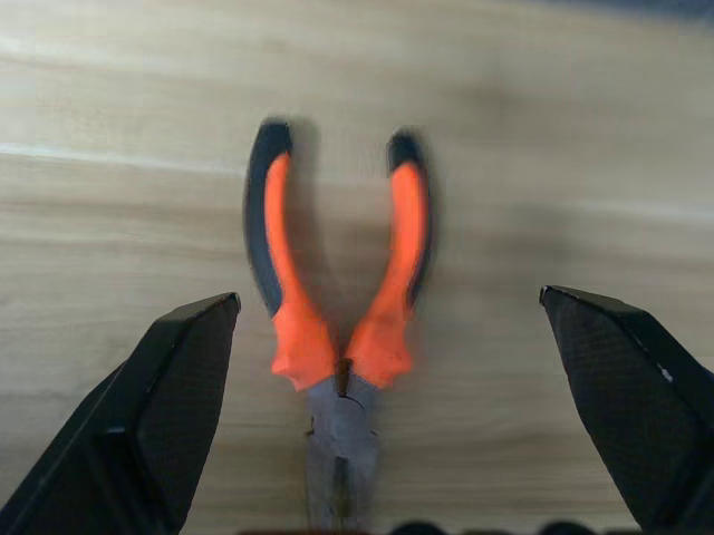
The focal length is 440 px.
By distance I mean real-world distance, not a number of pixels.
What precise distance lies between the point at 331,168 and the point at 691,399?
13.5 cm

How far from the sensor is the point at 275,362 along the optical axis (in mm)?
142

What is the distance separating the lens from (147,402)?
0.063m

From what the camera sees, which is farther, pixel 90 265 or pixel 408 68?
pixel 408 68

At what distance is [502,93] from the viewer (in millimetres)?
191

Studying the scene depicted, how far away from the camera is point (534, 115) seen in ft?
0.628

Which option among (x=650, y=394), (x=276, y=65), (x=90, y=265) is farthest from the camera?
(x=276, y=65)

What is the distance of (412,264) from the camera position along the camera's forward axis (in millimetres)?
157

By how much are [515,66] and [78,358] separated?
0.685 ft

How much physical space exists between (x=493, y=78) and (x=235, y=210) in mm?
125

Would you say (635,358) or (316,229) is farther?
(316,229)

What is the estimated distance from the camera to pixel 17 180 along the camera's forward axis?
14.9 cm

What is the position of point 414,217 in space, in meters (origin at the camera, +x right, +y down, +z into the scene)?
(0.022, -0.018, 0.161)

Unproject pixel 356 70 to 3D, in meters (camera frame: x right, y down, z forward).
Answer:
(0.002, -0.081, 0.180)

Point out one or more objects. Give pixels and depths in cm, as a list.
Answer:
- pliers (299,328): 14.1 cm

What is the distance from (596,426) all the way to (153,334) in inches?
3.26

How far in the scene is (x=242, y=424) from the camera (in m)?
0.147

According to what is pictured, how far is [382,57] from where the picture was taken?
0.602 ft
